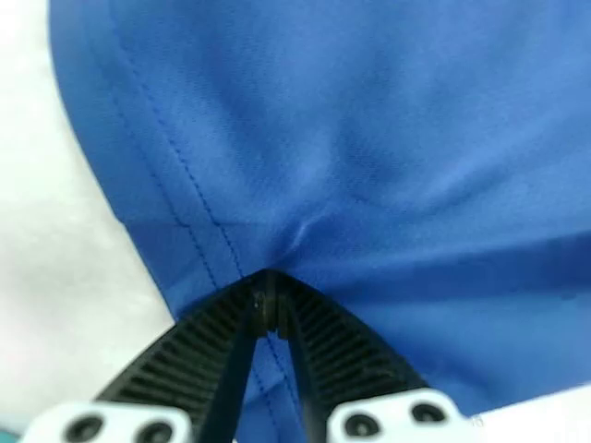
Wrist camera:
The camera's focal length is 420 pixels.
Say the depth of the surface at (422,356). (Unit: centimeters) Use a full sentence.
In this image, the depth of the surface at (422,356) is roughly 13.2 cm.
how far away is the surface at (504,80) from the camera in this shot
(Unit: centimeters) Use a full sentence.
From where the picture was taken, the surface at (504,80) is about 10.1 cm away.
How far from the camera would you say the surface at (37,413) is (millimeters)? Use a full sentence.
The surface at (37,413) lies at roughly 140 mm from the camera.
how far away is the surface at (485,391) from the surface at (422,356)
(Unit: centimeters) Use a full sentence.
The real-world distance between the surface at (422,356) and the surface at (485,391) is approximately 2.6 cm.
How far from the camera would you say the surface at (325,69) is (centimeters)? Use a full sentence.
Relative to the camera, the surface at (325,69) sits at a depth of 9.8 cm.
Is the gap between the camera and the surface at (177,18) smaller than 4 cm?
no
